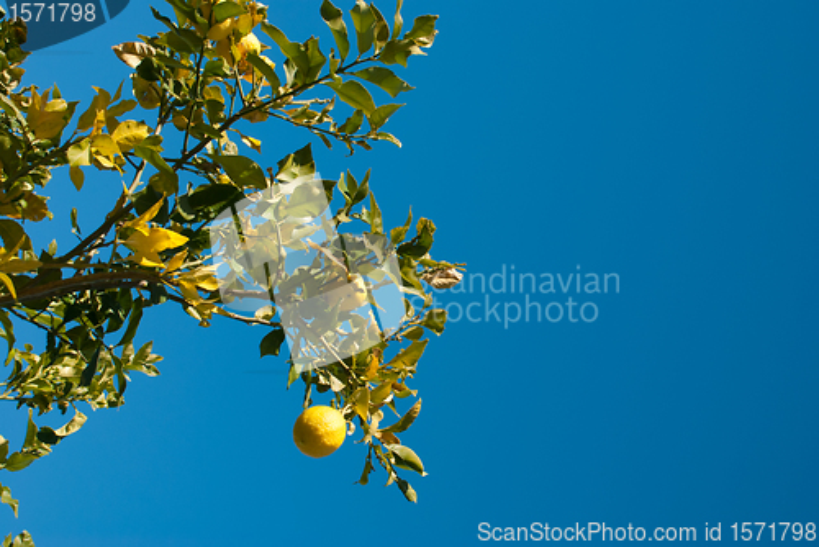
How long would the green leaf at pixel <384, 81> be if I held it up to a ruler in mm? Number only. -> 74
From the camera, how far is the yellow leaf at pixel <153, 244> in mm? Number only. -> 822
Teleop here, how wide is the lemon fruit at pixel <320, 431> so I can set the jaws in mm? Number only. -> 69
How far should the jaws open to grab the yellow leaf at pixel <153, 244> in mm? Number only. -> 44
